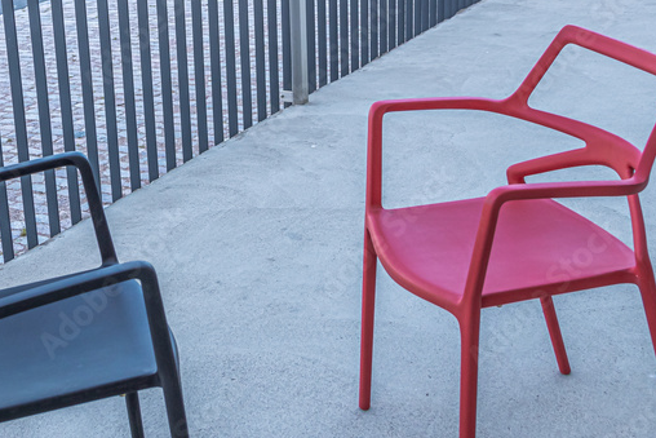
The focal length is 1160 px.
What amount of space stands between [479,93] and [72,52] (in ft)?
8.45

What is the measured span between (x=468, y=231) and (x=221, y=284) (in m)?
1.05

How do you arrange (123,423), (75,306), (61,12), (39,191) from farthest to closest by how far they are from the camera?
(39,191) → (61,12) → (123,423) → (75,306)

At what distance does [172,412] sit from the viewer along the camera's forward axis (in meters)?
1.73

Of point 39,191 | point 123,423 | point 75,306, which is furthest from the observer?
point 39,191

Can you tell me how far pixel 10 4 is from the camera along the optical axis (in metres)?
3.22

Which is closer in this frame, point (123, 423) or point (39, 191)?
point (123, 423)

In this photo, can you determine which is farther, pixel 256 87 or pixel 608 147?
pixel 256 87

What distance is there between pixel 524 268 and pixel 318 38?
3005 mm

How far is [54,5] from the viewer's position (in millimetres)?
3423

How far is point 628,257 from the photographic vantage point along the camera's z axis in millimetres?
2171

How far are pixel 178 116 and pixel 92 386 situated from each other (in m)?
3.32

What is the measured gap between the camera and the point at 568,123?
2461 millimetres

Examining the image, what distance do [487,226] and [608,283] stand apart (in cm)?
28

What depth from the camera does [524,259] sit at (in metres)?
2.20

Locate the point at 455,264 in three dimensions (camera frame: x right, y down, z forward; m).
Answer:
(0.24, 0.09, 2.19)

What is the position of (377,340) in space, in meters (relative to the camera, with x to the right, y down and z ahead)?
(0.12, 0.30, 2.89)

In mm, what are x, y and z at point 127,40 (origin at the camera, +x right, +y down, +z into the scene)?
(-658, -583, 3802)

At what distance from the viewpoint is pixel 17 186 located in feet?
13.6

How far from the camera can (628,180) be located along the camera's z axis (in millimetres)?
2056

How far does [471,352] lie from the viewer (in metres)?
2.02

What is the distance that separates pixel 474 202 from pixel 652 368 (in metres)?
0.65
